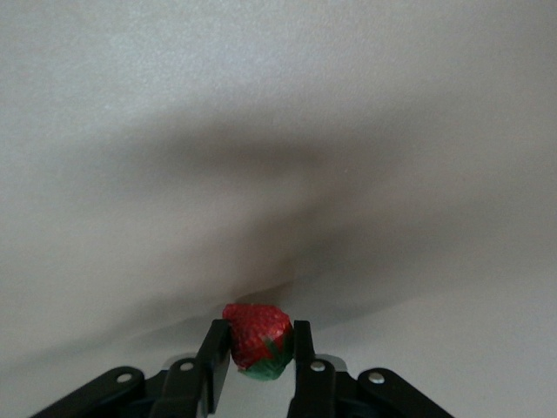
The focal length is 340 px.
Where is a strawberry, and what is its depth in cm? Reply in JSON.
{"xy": [262, 330], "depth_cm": 13.9}
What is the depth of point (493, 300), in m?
0.181
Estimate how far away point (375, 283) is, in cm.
16.9
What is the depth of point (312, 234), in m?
0.157
